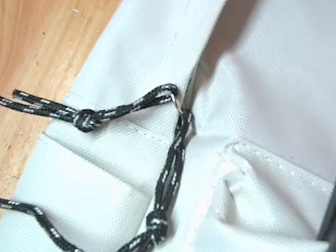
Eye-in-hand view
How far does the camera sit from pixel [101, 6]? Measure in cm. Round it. 23 centimeters
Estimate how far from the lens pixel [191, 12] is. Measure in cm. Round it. 15 centimeters
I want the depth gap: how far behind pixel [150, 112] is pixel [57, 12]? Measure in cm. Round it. 8 centimeters
